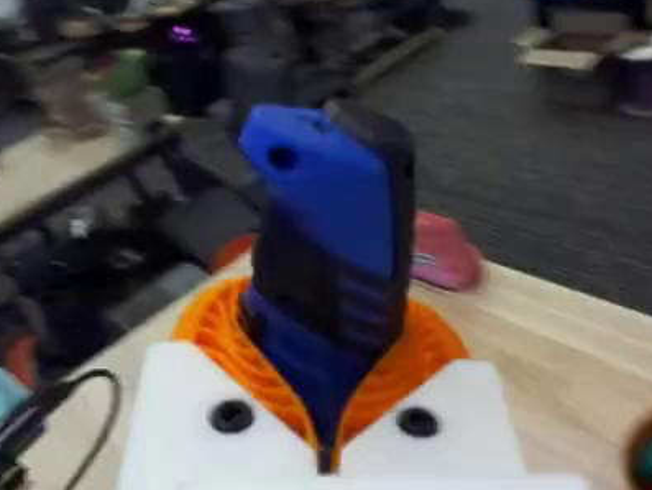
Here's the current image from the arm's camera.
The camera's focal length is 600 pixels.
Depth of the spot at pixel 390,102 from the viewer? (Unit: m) 4.198 m
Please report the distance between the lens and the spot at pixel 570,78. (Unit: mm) 3402 mm
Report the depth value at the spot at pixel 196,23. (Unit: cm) 412.5 cm
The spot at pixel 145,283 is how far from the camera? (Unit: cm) 238.8 cm
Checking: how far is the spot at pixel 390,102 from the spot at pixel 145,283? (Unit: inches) 95.9 in
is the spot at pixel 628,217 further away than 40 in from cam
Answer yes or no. yes
